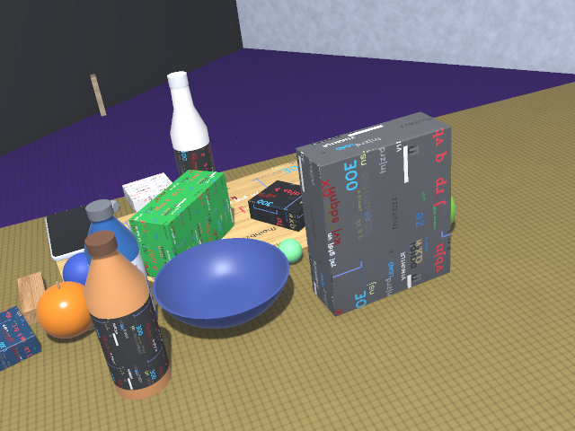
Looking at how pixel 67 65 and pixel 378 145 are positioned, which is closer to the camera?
pixel 378 145

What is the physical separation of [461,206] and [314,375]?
0.417m

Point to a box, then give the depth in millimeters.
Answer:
(182,218), 878 millimeters

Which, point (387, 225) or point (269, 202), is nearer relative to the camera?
point (387, 225)

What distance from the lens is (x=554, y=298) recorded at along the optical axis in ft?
2.522

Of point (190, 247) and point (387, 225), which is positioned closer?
point (387, 225)

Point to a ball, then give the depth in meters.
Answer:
(291, 250), 0.882 meters

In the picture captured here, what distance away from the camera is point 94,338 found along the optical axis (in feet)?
2.648

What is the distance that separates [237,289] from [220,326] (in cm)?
10.8

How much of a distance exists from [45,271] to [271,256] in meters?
0.365

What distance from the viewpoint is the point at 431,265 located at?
81.9 centimetres

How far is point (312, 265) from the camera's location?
80.9 centimetres

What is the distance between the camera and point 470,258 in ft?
2.829

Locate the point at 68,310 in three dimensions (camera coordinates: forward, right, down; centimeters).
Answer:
(77.6, -26.8, 11.6)

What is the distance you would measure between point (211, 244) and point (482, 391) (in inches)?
16.06

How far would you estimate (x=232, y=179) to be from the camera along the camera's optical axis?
1.167 metres

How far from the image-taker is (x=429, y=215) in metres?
0.781

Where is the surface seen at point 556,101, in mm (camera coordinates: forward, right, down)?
(1302, 554, -234)

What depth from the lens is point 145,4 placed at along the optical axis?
4191 mm
